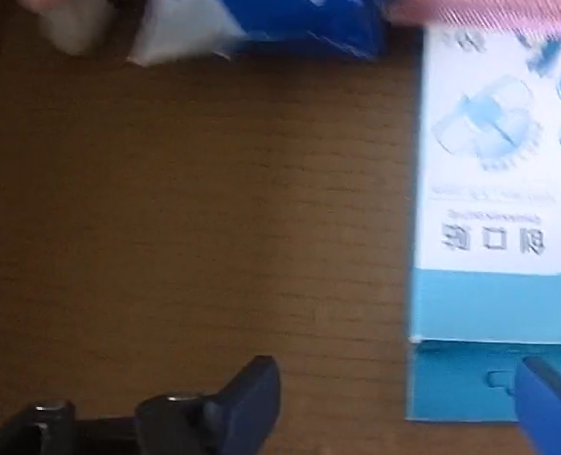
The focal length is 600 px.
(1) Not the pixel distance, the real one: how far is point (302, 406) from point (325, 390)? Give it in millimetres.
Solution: 9 millimetres
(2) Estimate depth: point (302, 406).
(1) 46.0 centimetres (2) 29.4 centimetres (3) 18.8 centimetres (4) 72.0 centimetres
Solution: 3
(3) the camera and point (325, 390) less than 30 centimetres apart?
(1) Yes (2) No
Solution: 1
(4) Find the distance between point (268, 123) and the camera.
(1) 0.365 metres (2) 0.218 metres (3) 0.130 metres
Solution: 2
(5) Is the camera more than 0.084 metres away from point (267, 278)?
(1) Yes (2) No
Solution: 1
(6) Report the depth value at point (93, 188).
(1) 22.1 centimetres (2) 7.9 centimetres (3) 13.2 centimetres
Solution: 1
